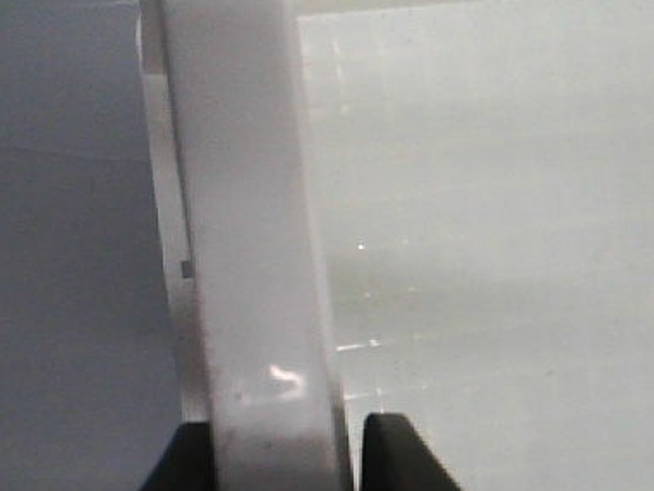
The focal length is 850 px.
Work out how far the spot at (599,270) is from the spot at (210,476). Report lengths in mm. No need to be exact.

268

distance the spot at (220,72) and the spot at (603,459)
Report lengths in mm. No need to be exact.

283

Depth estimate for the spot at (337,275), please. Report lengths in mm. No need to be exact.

317

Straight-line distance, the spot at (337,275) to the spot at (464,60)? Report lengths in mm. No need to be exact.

96

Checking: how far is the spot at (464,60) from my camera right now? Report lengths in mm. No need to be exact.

328

